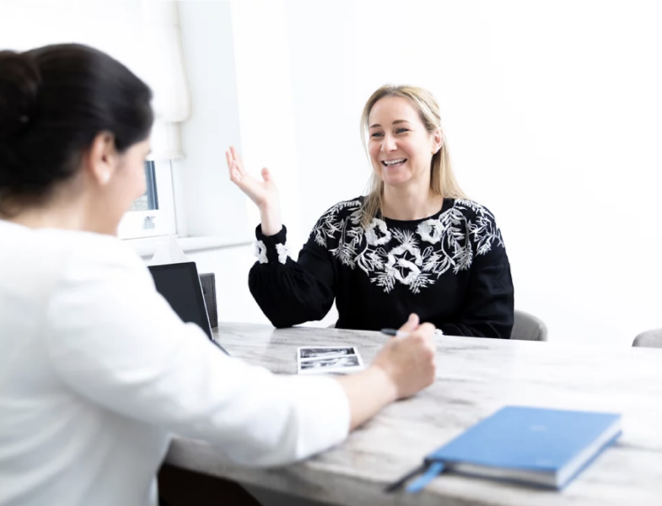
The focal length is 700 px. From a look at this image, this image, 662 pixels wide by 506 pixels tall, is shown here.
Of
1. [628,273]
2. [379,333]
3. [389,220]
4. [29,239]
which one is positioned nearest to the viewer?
[29,239]

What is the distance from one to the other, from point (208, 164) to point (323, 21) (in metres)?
0.93

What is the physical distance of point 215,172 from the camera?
3.02 m

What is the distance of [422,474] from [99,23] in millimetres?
2259

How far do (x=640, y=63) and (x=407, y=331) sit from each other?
6.45 feet

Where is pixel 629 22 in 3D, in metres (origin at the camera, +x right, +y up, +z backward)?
(1.17, 0.90, -2.72)

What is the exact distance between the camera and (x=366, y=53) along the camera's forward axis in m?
3.35

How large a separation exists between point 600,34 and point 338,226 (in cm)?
143

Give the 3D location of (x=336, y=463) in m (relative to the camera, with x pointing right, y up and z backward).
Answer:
(0.01, -0.29, -0.97)

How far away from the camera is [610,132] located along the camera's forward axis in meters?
2.79

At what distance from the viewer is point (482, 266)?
2059 mm

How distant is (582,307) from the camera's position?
9.66 ft

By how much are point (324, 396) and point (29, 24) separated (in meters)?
2.00

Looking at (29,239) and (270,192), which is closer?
(29,239)

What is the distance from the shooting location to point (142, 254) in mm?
2527

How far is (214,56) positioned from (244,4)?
0.25 meters

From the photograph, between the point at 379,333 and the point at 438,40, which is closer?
the point at 379,333

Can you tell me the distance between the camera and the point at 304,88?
3291 millimetres

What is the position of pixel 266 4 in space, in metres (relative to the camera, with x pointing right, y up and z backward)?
(-0.29, 1.10, -3.08)

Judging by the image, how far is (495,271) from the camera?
81.0 inches

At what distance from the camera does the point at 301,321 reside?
6.68ft

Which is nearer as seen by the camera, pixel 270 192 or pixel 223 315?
pixel 270 192

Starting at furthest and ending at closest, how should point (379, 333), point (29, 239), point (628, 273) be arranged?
point (628, 273) > point (379, 333) > point (29, 239)
